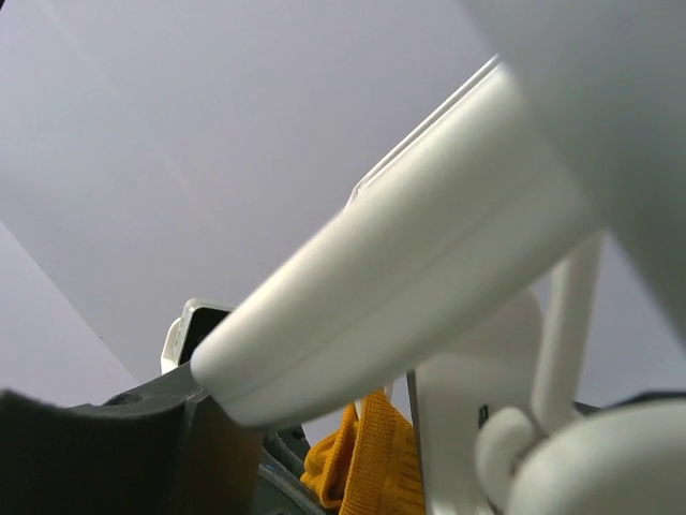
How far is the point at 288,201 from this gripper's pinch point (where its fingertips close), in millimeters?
457

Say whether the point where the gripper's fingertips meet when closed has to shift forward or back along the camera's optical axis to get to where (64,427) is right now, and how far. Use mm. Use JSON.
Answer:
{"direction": "back", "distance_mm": 112}

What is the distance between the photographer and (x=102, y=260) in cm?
74.4

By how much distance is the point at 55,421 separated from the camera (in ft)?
0.12

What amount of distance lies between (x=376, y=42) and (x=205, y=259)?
1.329ft

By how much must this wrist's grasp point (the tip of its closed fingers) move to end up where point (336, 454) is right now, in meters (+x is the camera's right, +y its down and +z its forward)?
(-0.001, 0.052, 0.006)

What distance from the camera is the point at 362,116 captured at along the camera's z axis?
51.6cm

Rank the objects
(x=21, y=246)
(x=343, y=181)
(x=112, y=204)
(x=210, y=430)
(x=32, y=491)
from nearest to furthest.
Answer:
1. (x=32, y=491)
2. (x=210, y=430)
3. (x=343, y=181)
4. (x=112, y=204)
5. (x=21, y=246)

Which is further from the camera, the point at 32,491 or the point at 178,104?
the point at 178,104

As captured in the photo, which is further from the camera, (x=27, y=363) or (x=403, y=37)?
(x=27, y=363)

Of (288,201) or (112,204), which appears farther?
(112,204)

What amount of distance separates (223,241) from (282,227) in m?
0.11

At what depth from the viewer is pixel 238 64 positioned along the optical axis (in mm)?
540

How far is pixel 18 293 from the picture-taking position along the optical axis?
2.430 ft

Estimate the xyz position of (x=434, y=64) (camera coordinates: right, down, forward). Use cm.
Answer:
(10.2, -22.1, 46.9)

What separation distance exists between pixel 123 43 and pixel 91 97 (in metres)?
0.10

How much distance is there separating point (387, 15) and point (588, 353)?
46.7cm

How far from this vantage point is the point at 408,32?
0.47m

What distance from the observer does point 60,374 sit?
72.9cm

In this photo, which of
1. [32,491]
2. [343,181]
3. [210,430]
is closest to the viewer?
[32,491]

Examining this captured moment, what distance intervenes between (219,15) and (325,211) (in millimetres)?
280

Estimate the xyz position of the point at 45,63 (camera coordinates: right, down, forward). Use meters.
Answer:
(-0.455, -0.303, 0.636)

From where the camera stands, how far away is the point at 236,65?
541 millimetres

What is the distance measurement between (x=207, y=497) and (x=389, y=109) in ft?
1.61

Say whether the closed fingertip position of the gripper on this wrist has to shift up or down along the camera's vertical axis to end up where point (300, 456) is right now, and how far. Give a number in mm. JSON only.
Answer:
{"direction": "down", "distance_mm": 72}

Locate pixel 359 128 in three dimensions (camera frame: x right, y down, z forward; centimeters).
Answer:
(2.0, -16.6, 52.1)

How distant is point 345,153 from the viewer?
539 mm
